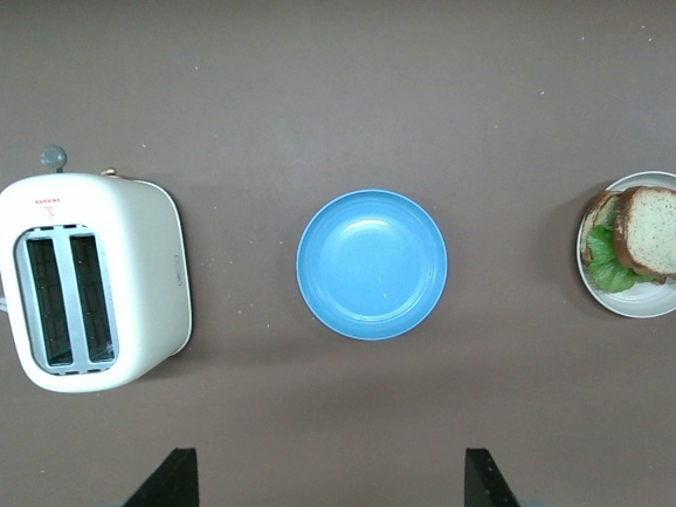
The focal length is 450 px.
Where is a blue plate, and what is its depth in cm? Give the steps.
Position in the image: (372, 251)
Edge pixels: (297, 264), (446, 264)
Apparent size = 446 - 297 = 149 px
True size ≈ 19.7 cm
Distance from the camera = focal length · true size / apparent size = 450 · 19.7 / 149 = 59.5 cm
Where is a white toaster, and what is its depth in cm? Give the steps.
Position in the image: (91, 245)
Edge pixels: (80, 173), (109, 387)
Apparent size = √((109 - 80)² + (387 - 173)²) = 216 px
True size ≈ 21.6 cm
Distance from the camera = focal length · true size / apparent size = 450 · 21.6 / 216 = 45.0 cm
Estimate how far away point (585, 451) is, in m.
0.671
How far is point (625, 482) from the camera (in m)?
0.680
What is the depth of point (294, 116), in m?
0.590
